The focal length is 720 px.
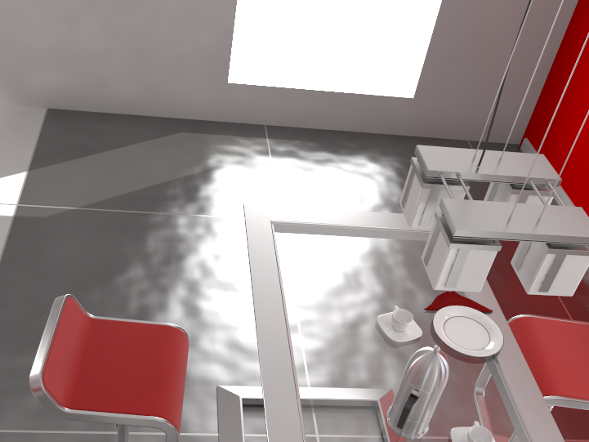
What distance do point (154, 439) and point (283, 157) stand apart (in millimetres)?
2353

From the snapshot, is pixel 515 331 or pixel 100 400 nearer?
pixel 100 400

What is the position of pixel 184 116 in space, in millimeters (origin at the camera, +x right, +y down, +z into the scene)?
(-763, -722, 4980)

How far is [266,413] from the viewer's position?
1.86m

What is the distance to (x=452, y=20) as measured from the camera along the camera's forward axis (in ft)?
15.7

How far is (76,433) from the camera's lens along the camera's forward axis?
286 cm

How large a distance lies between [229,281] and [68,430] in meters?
1.17

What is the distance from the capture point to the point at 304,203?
441 cm

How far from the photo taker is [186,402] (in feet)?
10.1

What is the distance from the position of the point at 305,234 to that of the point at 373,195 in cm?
216

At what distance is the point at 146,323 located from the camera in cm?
239

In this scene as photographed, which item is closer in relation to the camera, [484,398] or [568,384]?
[484,398]

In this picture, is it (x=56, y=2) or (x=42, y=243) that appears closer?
(x=42, y=243)

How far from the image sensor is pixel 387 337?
2.16 m

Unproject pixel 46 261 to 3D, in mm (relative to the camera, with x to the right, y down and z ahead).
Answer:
(-1262, 204, 3630)

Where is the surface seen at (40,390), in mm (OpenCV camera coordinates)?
(-719, 481, 2010)

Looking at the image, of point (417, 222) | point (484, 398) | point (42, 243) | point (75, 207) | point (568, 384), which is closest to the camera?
point (417, 222)

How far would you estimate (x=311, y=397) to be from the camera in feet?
6.33

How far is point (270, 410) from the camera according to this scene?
73.7 inches

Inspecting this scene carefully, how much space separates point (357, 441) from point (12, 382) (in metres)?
1.79

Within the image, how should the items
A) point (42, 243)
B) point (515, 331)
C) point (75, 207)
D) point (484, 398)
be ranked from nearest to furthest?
point (484, 398) → point (515, 331) → point (42, 243) → point (75, 207)

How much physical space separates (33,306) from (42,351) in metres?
1.37

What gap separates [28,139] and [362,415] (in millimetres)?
3331
